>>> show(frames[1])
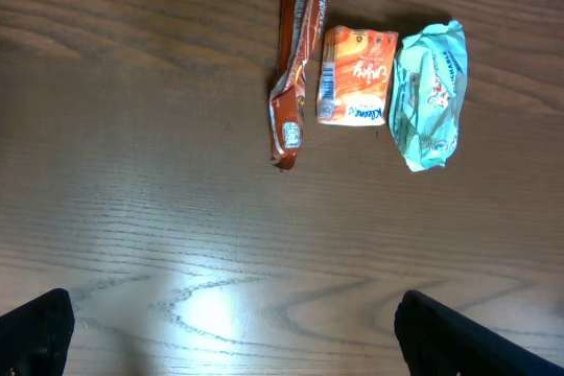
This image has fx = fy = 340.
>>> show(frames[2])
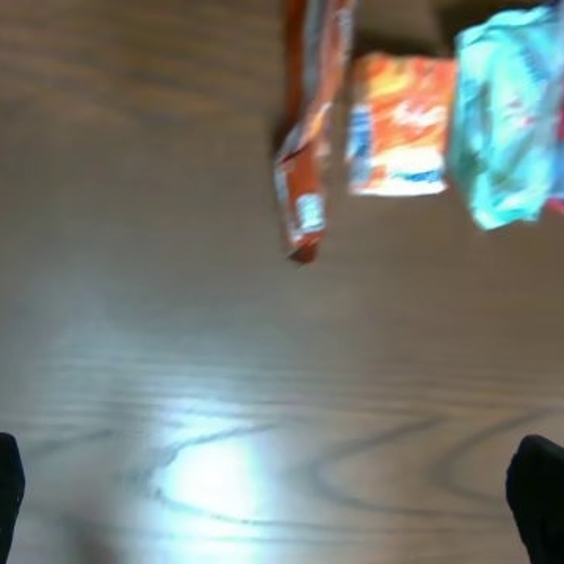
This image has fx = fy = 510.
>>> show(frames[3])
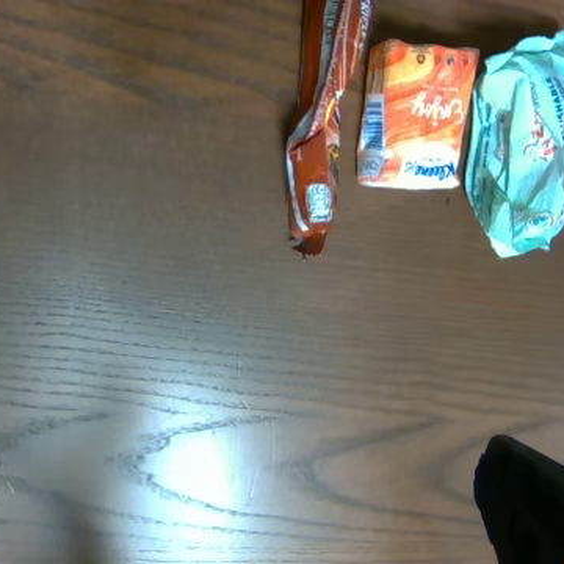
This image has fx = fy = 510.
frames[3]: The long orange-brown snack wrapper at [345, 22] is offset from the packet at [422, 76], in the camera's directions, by 42 mm to the left, 20 mm up and 13 mm back.
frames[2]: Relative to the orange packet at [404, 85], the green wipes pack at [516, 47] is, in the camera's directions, 56 mm to the right, 18 mm up and 6 mm back.
